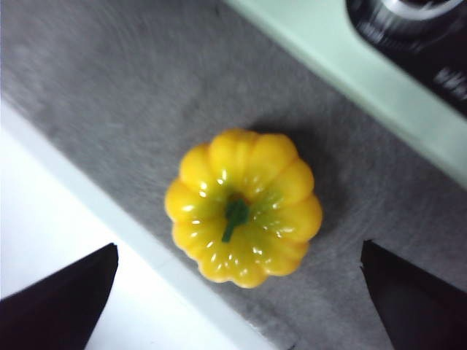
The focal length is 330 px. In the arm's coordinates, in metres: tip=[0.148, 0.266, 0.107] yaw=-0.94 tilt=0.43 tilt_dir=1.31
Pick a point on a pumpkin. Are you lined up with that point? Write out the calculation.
Pumpkin: pixel (242, 206)
Where the gripper would land: (265, 230)
Error right in the image ≈ -0.011 m
Error up in the image ≈ 0.012 m
Image right, in the arm's axes = (cos(yaw), sin(yaw)) = (cos(-0.94), sin(-0.94)) = (0.590, -0.808)
Image up, in the arm's axes = (-sin(yaw), cos(yaw)) = (0.808, 0.590)
Move = error right × image right + error up × image up = -0.011 × (0.590, -0.808) + 0.012 × (0.808, 0.590) = (0.003, 0.016) m
New position = tip + move = (0.148, 0.266) + (0.003, 0.016) = (0.151, 0.282) m
Distance to move = √(0.003² + 0.016²) = 0.016 m
Lined up (within 0.02 m)? 0.016 < 0.02, so yes
